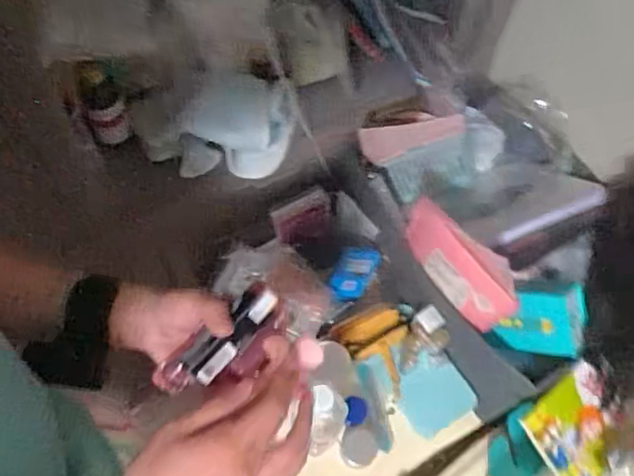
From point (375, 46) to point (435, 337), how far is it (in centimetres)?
42.8

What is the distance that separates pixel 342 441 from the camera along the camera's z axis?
798 mm

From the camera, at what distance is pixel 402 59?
0.844 metres

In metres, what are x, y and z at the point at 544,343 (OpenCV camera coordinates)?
(0.296, 0.138, 0.741)

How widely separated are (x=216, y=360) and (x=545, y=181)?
62.6 centimetres

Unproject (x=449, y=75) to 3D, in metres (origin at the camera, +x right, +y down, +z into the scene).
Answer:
(0.199, -0.244, 0.854)

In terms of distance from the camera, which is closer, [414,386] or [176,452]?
[176,452]

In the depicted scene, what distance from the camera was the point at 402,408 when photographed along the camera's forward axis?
844mm

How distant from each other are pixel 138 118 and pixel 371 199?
353 millimetres

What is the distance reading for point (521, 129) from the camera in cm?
89.0

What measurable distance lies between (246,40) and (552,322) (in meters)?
0.544

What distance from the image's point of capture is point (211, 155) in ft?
2.486

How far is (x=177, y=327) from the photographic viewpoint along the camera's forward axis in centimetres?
46.1

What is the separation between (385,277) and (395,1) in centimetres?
41.2

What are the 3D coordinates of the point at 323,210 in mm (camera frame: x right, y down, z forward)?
(9, -42, 872)

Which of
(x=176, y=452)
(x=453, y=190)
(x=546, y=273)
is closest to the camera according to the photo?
(x=176, y=452)

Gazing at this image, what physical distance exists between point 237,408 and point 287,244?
1.596 feet

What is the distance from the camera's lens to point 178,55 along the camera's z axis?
76.9 cm

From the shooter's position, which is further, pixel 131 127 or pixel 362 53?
pixel 362 53

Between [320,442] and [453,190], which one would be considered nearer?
[320,442]

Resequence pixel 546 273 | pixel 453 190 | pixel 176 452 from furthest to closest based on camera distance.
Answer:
pixel 453 190, pixel 546 273, pixel 176 452

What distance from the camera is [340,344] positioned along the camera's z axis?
81.3 cm

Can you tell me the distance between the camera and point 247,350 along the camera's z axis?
1.398ft
